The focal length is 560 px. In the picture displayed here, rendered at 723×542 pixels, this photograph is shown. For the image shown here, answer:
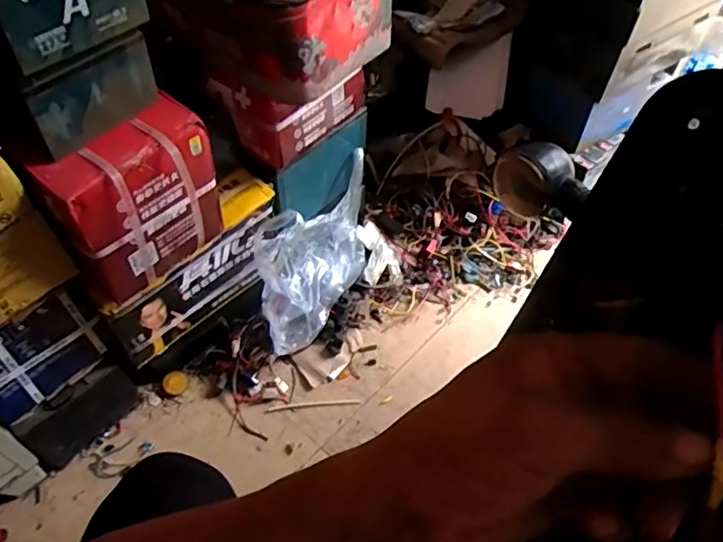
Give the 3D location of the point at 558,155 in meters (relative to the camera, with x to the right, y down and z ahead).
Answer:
(0.119, -0.069, 0.347)

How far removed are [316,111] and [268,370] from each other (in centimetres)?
45.4

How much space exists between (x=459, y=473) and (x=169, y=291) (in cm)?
71.7

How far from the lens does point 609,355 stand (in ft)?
0.769

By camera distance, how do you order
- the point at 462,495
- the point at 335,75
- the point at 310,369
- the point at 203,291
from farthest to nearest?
1. the point at 310,369
2. the point at 203,291
3. the point at 335,75
4. the point at 462,495

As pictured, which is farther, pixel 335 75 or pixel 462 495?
pixel 335 75

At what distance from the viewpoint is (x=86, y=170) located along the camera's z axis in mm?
611

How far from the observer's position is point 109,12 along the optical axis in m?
0.589

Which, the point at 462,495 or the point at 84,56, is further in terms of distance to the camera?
the point at 84,56

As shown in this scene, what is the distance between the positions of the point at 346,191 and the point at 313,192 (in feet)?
0.270

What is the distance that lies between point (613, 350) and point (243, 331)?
858 mm

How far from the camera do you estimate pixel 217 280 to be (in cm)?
91.8

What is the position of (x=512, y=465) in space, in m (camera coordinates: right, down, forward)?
(0.056, 0.072, 0.205)

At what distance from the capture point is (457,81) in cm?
121.0

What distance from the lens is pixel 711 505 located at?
20.3 cm

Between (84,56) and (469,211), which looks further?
(469,211)

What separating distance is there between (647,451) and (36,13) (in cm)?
60.4

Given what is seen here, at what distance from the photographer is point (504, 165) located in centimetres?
35.5

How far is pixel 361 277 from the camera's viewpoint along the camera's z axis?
110.0cm

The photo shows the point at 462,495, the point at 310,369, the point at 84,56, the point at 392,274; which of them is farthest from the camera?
the point at 392,274

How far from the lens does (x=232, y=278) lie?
944 millimetres

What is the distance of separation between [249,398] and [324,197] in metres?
0.387

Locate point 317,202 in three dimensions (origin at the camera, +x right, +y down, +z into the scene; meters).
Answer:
(-0.081, -0.123, 1.027)
